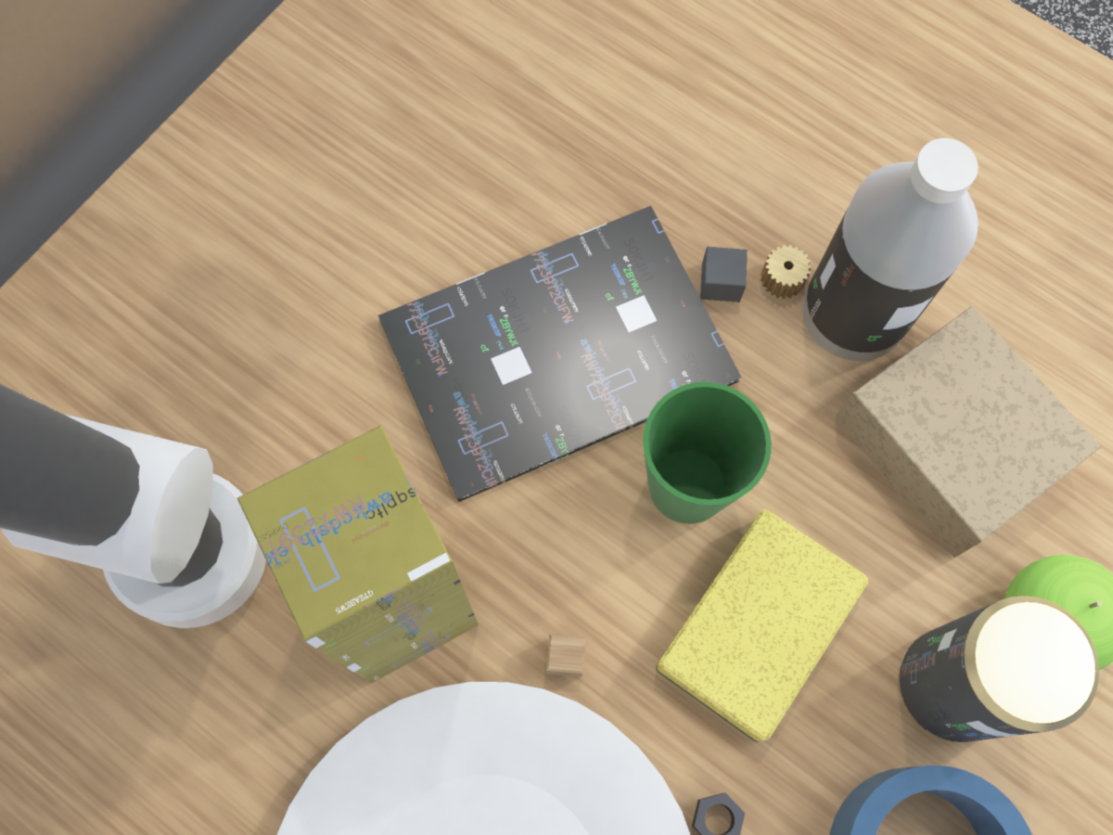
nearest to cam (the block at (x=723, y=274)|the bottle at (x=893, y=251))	The bottle.
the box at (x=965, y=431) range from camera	68 centimeters.
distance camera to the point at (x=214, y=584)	67 centimeters.
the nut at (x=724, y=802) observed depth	65 centimeters.
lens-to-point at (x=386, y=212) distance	78 centimeters.
